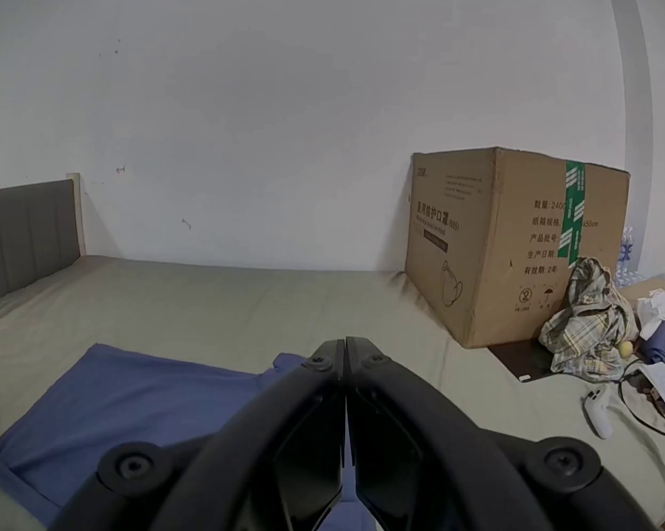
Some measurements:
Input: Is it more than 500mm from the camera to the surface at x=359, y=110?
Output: yep
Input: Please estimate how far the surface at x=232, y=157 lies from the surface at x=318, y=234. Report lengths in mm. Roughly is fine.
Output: It comes to 471mm.
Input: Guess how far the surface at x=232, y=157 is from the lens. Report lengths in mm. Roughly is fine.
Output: About 1103mm from the camera.
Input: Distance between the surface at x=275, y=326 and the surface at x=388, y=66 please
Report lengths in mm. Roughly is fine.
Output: approx 1045mm
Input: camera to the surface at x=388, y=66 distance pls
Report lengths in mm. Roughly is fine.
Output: I'd say 1007mm.
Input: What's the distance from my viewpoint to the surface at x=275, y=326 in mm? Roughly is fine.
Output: Roughly 803mm from the viewpoint.
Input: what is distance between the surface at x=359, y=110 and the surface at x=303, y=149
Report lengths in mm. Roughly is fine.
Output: Estimated: 269mm.
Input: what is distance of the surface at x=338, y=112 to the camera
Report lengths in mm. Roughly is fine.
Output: 1066mm.
